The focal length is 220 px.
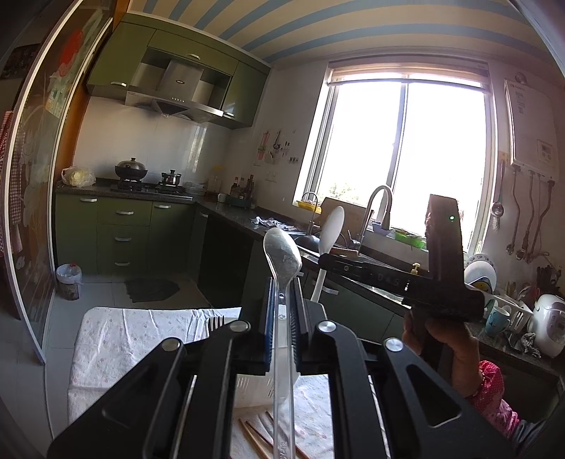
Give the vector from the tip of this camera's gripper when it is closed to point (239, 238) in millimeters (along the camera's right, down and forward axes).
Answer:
(-245, 7, 1152)

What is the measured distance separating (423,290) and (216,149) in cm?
254.2

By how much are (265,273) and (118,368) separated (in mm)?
901

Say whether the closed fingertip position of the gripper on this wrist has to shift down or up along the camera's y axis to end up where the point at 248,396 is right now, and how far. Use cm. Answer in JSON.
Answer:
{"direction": "down", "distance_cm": 21.0}

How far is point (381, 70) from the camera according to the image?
1.23 metres

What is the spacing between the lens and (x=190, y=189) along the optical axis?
2145mm

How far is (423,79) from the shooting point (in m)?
1.03

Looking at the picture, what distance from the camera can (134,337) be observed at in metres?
0.33

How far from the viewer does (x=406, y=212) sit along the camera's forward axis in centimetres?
124.4

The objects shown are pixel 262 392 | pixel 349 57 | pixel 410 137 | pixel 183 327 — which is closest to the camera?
pixel 262 392

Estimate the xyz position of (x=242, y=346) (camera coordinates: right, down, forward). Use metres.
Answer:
(-0.014, 0.044, 0.074)

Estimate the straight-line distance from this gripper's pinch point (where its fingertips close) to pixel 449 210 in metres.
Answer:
0.16

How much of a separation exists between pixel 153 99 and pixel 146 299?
65.48 inches

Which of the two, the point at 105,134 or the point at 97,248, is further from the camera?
the point at 105,134

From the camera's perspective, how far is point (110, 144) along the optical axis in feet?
4.85

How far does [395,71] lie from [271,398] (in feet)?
6.43

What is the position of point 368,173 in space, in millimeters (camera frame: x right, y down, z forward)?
(630, -414, 1429)

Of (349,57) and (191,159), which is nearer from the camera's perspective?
(349,57)

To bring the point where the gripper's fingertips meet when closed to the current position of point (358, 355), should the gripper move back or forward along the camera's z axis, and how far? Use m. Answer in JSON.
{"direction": "back", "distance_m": 0.070}

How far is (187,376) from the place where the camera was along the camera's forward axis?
63 millimetres

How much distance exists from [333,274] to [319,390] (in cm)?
52.3

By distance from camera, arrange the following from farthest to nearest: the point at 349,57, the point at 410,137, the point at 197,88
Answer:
the point at 197,88 → the point at 349,57 → the point at 410,137

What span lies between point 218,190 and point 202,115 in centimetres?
86.3

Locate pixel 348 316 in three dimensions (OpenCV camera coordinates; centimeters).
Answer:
(25.7, 32.7, 75.9)

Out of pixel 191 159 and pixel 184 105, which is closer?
pixel 184 105

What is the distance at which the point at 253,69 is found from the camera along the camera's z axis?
71.67 inches

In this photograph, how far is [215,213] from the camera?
4.941 ft
